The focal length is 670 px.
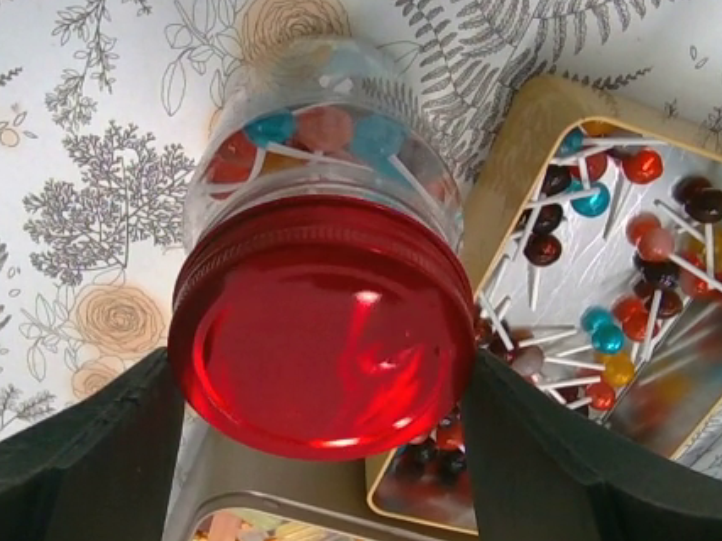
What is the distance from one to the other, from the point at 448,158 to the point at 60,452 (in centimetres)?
20.4

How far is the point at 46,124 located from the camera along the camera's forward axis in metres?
0.245

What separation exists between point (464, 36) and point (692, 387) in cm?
17.5

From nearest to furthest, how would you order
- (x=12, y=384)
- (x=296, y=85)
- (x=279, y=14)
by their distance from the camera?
1. (x=296, y=85)
2. (x=279, y=14)
3. (x=12, y=384)

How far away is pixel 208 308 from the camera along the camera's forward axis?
12.6 cm

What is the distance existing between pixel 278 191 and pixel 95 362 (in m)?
0.208

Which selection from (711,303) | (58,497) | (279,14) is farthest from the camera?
(711,303)

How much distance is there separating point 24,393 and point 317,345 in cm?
23.9

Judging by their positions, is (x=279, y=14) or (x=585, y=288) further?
(x=585, y=288)

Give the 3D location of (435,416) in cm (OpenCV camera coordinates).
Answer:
(1.6, 3.2, 14.4)

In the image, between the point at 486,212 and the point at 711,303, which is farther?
the point at 711,303

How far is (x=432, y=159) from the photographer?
0.166 metres

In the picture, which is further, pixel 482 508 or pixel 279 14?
pixel 279 14

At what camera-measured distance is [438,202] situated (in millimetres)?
153

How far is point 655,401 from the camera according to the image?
0.307 meters

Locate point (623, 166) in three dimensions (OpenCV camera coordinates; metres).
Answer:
(0.099, -0.039, 0.256)

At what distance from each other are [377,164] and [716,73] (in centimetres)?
17.1

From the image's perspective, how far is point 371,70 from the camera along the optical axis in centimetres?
20.2

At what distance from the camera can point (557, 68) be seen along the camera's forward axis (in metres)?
0.246

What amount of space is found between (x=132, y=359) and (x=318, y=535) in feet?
0.472

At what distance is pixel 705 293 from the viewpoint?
11.11 inches

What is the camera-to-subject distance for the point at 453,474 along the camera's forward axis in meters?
0.330

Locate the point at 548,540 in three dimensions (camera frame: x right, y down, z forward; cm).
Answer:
(2.5, 3.6, 9.0)
